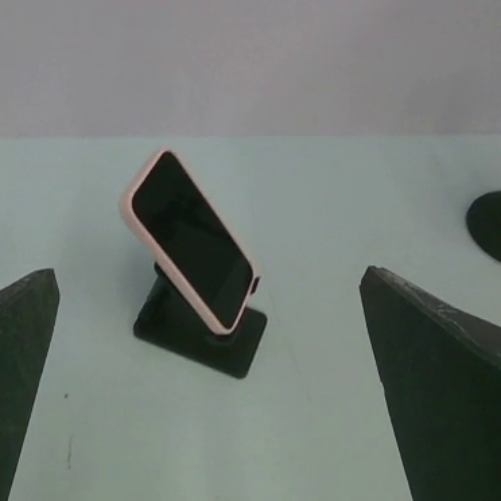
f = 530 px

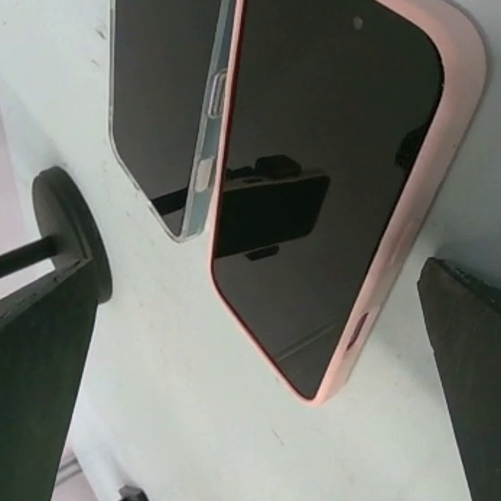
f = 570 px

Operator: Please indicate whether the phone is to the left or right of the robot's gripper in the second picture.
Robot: Right.
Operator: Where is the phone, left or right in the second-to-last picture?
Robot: Left.
